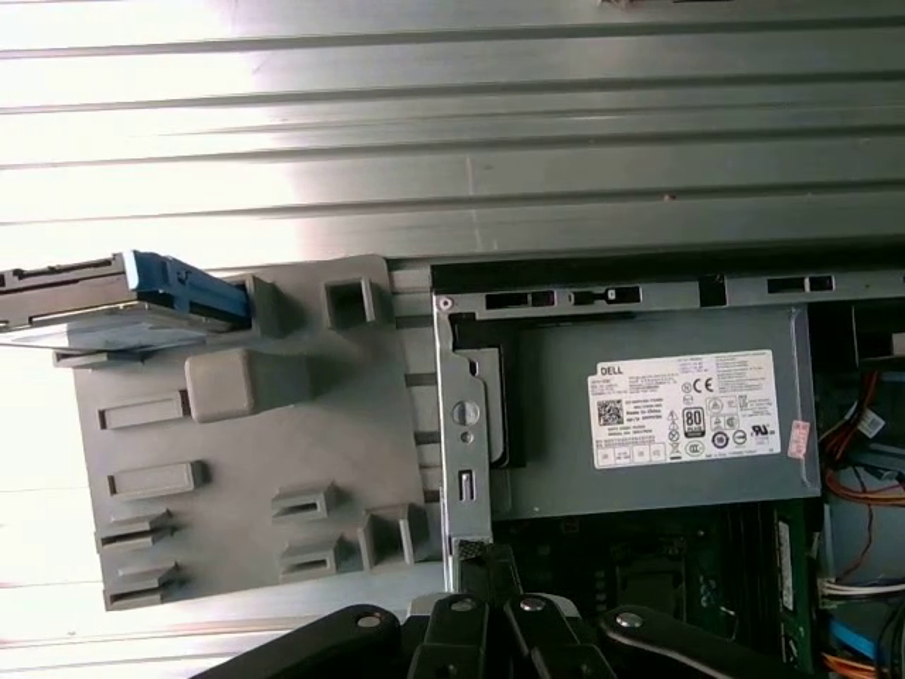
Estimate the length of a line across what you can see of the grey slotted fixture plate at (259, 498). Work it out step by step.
Actual size ≈ 21.6 cm
Edges: (86, 453), (409, 406)
Size in pixels = √((409 − 86)² + (453 − 406)²) = 326 px
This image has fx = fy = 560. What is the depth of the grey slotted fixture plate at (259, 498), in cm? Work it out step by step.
Distance from the camera = focal length × actual size / size in pixels = 560 × 21.6 / 326 = 37.1 cm
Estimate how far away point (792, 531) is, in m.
0.338
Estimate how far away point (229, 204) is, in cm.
38.2
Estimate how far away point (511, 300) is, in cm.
21.6
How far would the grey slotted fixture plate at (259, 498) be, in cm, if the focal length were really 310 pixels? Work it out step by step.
Distance from the camera = focal length × actual size / size in pixels = 310 × 21.6 / 326 = 20.5 cm
